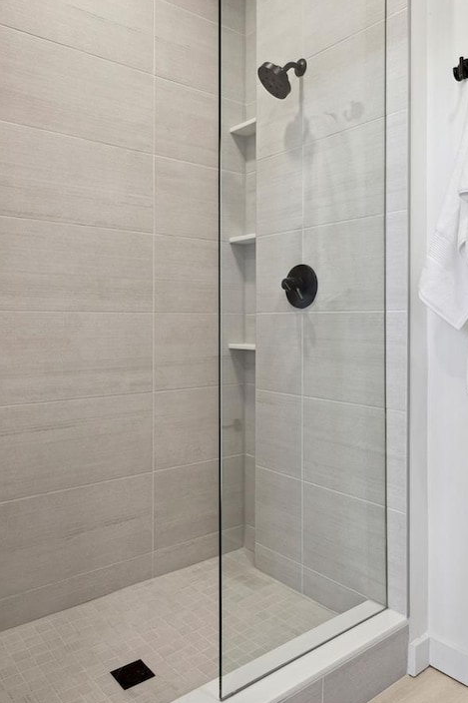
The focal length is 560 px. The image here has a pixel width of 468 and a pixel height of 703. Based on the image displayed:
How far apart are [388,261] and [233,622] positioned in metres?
0.95

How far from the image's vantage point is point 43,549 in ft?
5.98

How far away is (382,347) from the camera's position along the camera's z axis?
1489 millimetres

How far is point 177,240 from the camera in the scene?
6.75 feet

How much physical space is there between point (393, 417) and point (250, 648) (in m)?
0.65

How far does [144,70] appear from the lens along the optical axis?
76.4 inches

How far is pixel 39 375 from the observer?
1.78 meters

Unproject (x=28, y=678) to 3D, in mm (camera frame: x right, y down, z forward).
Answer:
(-535, 850, 1524)

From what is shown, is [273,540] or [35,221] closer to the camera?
[273,540]

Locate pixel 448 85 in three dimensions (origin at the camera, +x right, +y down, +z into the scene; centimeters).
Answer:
(56, -69, 140)

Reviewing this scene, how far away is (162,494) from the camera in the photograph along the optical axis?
2.09 metres

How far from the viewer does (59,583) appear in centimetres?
186

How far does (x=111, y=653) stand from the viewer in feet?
5.31

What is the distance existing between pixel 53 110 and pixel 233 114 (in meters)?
0.92

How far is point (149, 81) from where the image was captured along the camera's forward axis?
6.41 ft

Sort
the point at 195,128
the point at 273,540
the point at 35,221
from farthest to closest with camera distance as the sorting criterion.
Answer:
the point at 195,128
the point at 35,221
the point at 273,540

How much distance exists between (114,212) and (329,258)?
88 cm

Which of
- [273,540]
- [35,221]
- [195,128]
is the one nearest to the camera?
[273,540]

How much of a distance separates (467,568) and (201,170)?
1.59 m

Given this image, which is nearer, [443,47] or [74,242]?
[443,47]

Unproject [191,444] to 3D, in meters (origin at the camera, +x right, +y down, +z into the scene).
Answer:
(-0.16, 0.35, 2.15)

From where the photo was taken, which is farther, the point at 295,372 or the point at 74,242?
the point at 74,242

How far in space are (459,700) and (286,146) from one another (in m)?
1.40
